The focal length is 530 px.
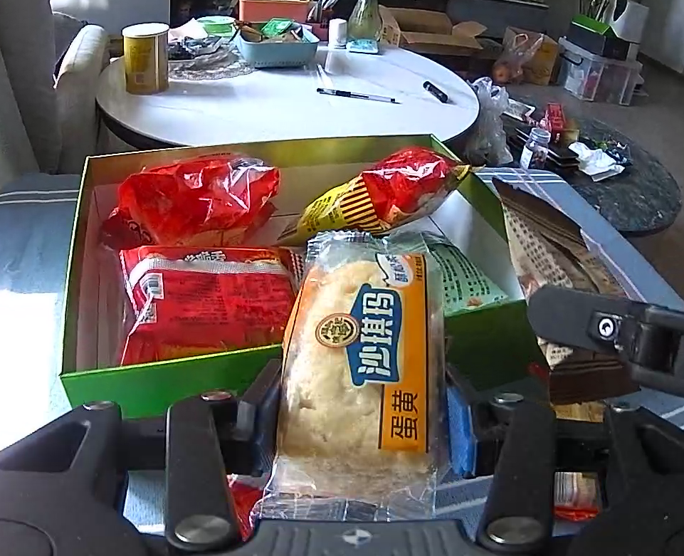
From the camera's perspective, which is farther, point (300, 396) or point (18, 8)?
point (18, 8)

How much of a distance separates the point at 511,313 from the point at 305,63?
0.869 meters

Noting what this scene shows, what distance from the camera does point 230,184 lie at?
1.029ft

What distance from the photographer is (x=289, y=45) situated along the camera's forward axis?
0.951m

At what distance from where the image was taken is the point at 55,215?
0.381 meters

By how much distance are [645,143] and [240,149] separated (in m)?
2.438

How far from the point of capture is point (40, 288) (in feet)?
1.041

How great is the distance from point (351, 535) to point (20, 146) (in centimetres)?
58.3

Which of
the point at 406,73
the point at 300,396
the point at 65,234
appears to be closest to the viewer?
the point at 300,396

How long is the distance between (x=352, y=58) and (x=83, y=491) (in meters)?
1.137

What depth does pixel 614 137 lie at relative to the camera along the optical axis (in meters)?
1.158

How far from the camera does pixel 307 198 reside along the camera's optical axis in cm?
40.3

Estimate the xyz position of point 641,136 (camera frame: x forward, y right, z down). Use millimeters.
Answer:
(2266, 1473, -683)

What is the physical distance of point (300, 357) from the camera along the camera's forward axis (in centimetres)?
12.9

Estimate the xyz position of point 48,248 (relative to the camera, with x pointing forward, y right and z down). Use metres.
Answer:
(0.350, -0.215, -0.019)

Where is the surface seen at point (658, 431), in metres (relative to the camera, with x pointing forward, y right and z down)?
(0.082, 0.057, 0.028)

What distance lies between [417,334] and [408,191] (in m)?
0.182

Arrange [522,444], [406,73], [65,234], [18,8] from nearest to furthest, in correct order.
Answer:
[522,444] < [65,234] < [18,8] < [406,73]

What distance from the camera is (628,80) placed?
2434 millimetres

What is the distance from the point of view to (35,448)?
0.255 feet

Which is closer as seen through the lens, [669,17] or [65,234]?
[65,234]

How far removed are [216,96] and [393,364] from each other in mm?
816

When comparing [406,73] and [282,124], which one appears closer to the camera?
[282,124]
